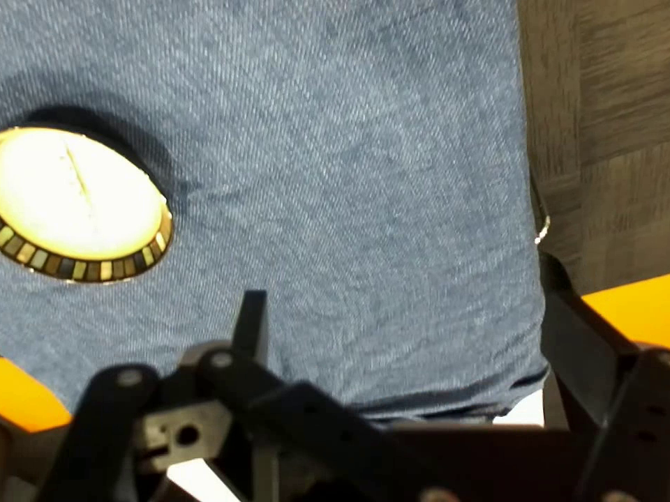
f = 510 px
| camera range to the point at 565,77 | 4 feet |
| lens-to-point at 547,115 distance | 5 feet |
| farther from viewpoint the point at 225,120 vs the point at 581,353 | the point at 225,120 |
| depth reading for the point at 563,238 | 6 feet |
